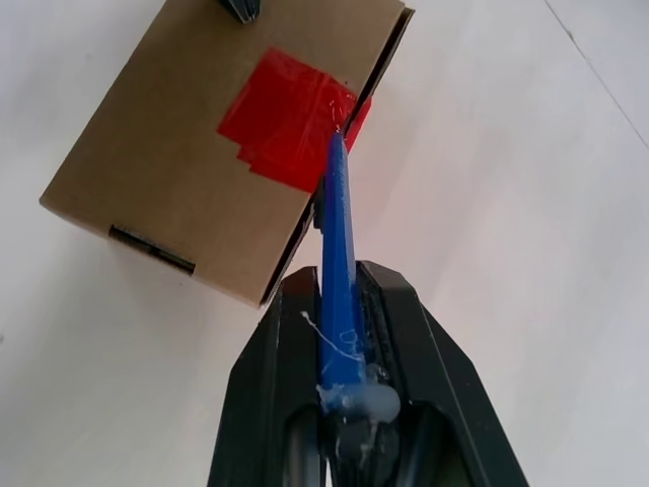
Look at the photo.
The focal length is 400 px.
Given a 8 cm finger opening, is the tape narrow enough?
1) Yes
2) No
1
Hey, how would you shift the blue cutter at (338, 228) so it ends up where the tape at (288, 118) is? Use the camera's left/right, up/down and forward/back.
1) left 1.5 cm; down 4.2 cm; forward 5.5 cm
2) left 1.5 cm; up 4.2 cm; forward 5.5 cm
2
